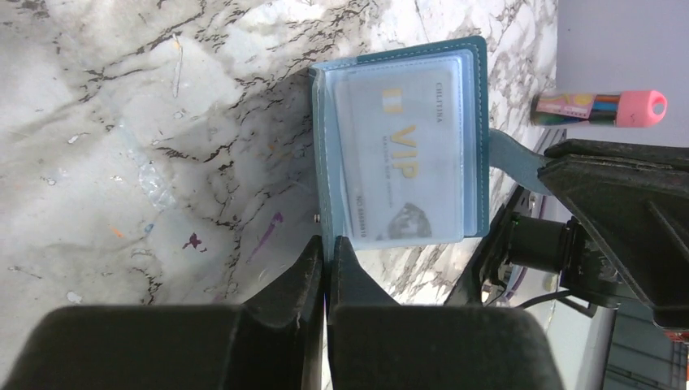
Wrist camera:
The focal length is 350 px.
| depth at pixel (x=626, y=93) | 40.3 cm. |
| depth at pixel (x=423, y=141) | 16.1 cm. |
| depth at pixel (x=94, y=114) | 10.2 cm. |
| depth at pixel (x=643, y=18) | 47.7 cm. |
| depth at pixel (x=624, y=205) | 13.7 cm. |
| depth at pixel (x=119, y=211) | 11.1 cm. |
